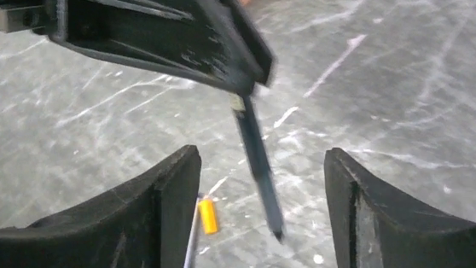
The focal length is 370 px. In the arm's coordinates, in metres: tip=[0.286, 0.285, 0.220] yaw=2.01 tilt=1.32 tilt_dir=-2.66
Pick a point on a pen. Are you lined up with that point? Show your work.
Pen: pixel (243, 107)
Going straight down, the gripper lands at: (274, 174)
Offset right in the picture ≈ -0.009 m
Offset up in the picture ≈ 0.023 m
Picture right, in the arm's axes = (cos(yaw), sin(yaw)) = (cos(2.01), sin(2.01)) = (-0.425, 0.905)
Picture up, in the arm's axes = (-sin(yaw), cos(yaw)) = (-0.905, -0.425)
Move = offset right * picture right + offset up * picture up = -0.009 * (-0.425, 0.905) + 0.023 * (-0.905, -0.425) = (-0.017, -0.018) m
New position = tip + move = (0.286, 0.285) + (-0.017, -0.018) = (0.269, 0.267) m
Length of the move = sqrt((-0.017)^2 + (-0.018)^2) = 0.025 m
Lined up (within 0.02 m)? 0.025 >= 0.02, so no
